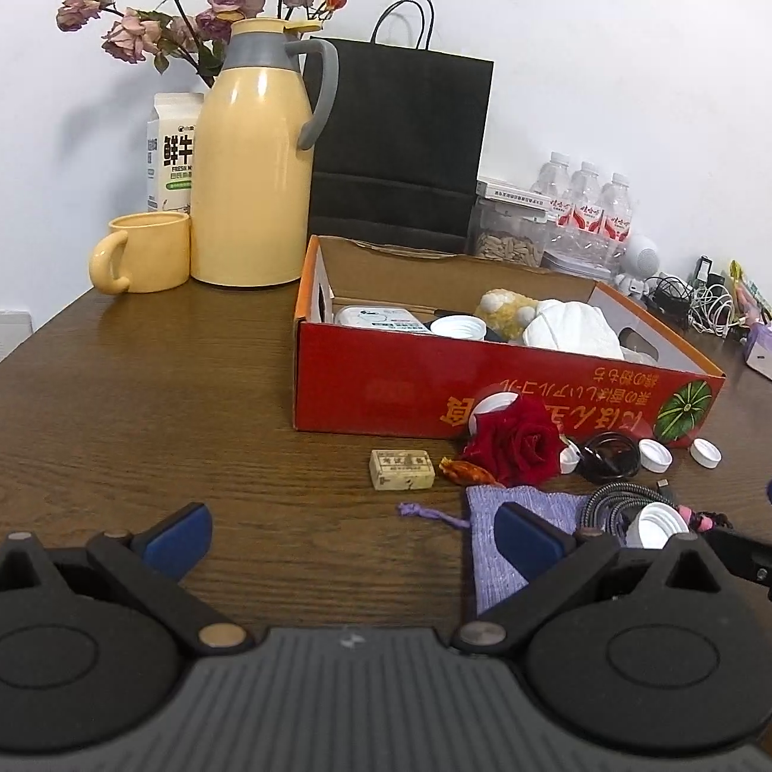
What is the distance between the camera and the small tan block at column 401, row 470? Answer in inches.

roughly 9.1 in

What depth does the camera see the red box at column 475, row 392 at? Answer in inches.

roughly 10.0 in

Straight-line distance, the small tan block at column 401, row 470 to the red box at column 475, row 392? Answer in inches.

roughly 2.6 in

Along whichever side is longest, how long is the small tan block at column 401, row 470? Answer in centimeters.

roughly 3.5 cm

